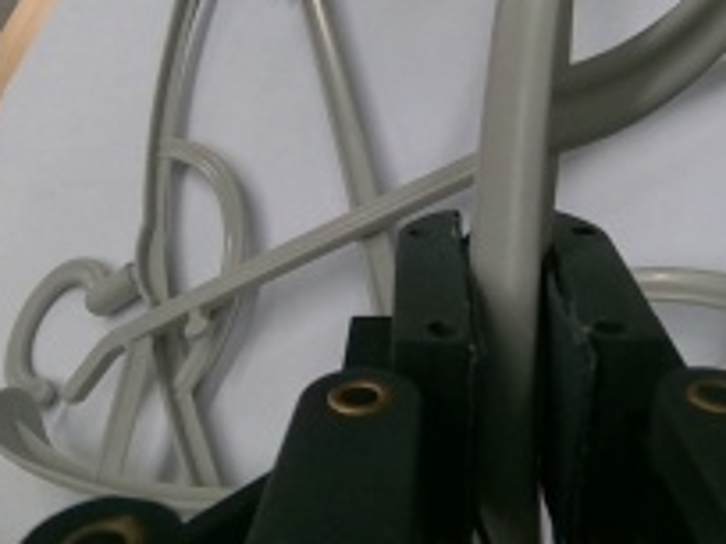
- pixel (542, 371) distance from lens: 90 mm
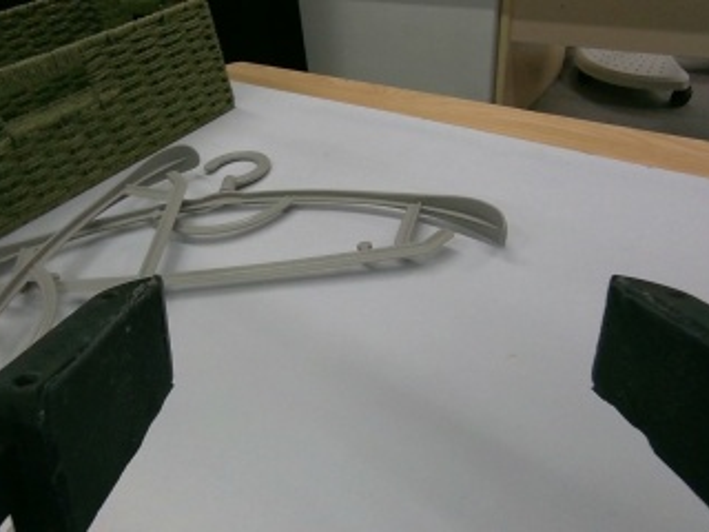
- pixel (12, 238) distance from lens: 407 mm
